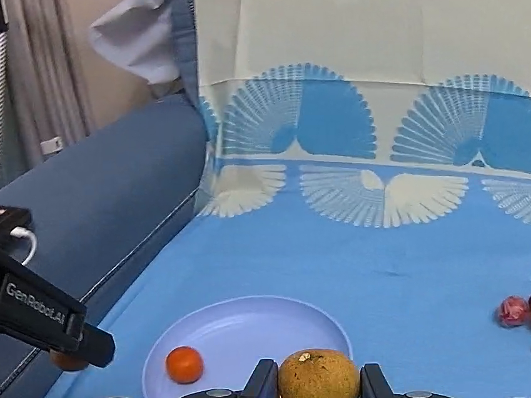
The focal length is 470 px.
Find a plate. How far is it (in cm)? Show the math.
Location: (261, 325)
Edges: (143, 370), (330, 317)
Span in pixels = √((330 - 143)² + (370 - 317)²) = 194 px
Physical span ≈ 19.4 cm
Depth = focal length · physical span / span in pixels = 470 · 19.4 / 194 = 47.0 cm
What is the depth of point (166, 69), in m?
0.819
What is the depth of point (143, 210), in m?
0.617
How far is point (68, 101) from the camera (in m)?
1.011
